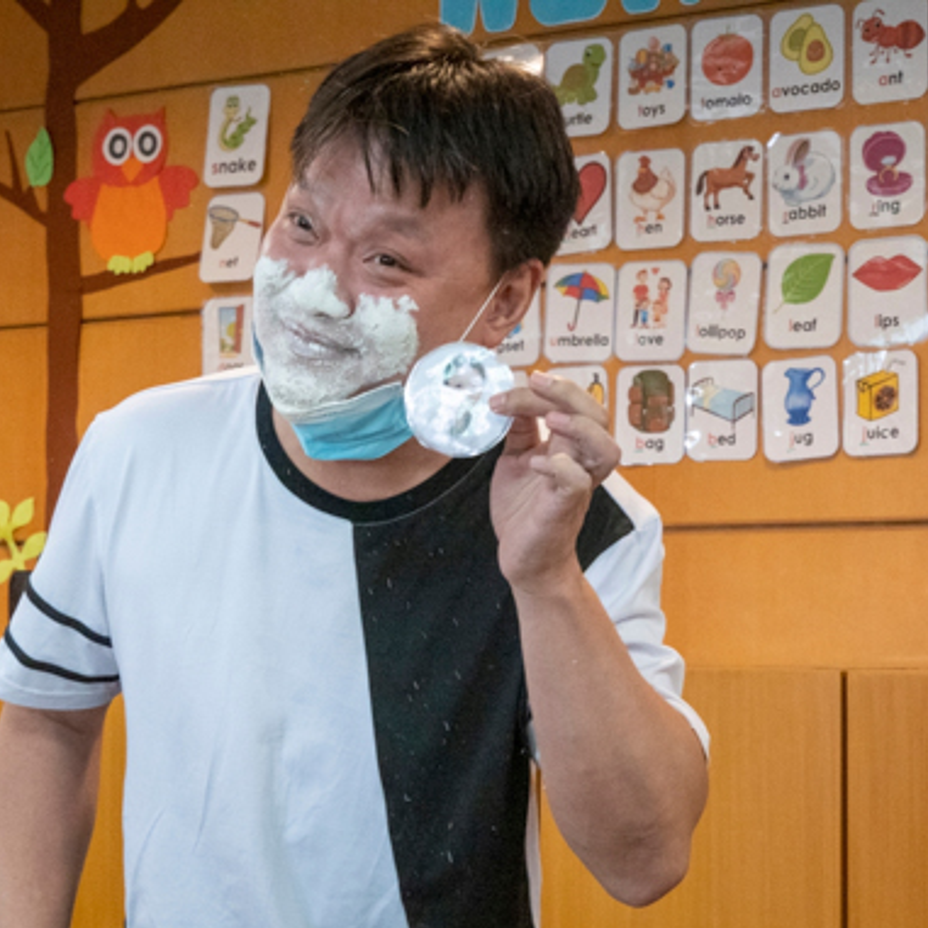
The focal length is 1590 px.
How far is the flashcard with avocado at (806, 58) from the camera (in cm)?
286.1
